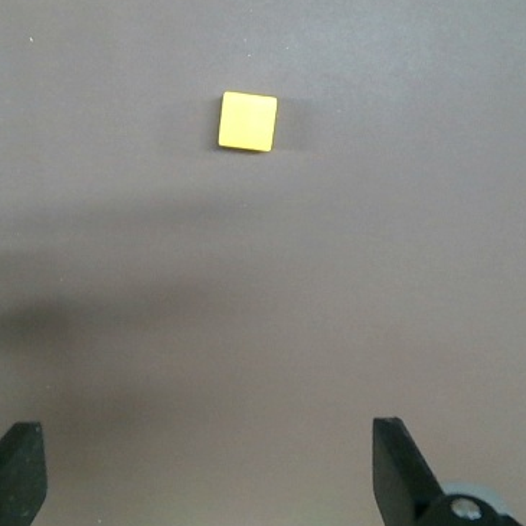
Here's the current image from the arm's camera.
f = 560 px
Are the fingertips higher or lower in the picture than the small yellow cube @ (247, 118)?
Lower.
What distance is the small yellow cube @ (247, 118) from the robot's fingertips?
About 40.4 centimeters.
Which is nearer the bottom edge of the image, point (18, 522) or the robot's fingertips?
Point (18, 522).
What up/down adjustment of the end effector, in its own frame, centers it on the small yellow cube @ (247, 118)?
11.8 centimeters up.
